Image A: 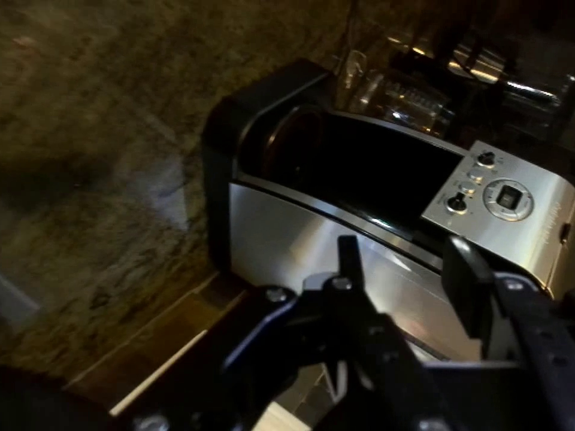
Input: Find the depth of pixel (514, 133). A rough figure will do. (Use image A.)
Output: approx. 115 centimetres
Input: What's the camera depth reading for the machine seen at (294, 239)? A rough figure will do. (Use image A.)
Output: approx. 44 centimetres
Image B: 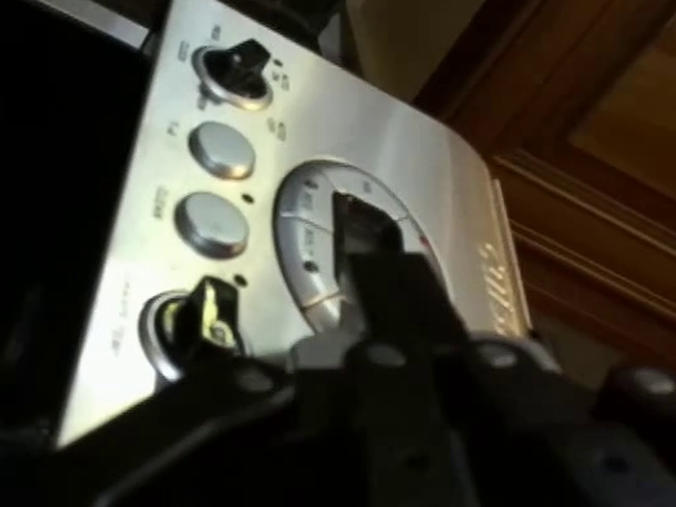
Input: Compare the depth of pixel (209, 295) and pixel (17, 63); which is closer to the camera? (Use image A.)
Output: pixel (17, 63)
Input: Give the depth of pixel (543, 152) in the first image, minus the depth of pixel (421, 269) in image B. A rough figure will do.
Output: 98 centimetres
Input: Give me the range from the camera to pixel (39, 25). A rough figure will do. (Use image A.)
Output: approx. 28 centimetres
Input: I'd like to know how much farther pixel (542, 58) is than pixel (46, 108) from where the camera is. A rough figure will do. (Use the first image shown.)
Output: approx. 74 centimetres
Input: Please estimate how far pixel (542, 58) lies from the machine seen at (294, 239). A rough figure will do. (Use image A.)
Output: approx. 97 centimetres
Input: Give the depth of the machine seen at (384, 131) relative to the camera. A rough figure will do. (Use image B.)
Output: approx. 24 centimetres
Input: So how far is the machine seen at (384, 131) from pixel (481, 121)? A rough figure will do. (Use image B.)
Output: approx. 54 centimetres
